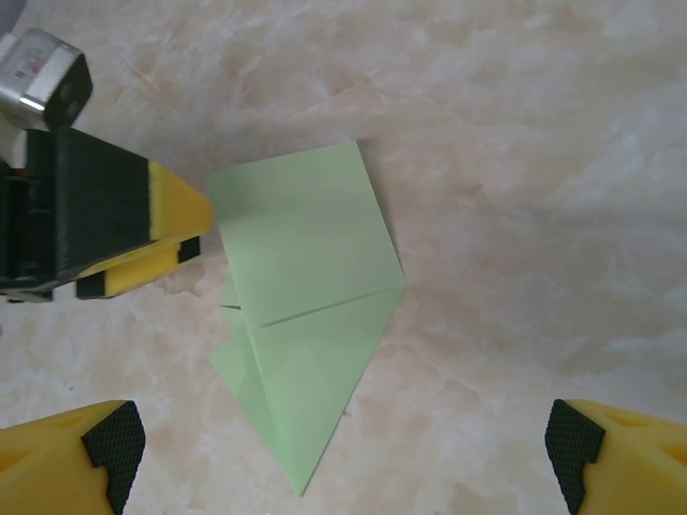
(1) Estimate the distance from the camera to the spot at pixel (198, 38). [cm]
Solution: 43.3 centimetres from the camera.
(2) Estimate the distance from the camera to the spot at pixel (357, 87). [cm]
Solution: 32.3 centimetres from the camera.
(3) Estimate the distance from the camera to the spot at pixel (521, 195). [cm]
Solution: 24.5 centimetres from the camera.
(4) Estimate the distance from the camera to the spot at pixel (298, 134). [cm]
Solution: 33.0 centimetres from the camera.
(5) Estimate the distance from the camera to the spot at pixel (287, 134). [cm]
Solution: 33.5 centimetres from the camera.
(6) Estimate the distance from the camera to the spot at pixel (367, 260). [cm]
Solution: 25.6 centimetres from the camera.
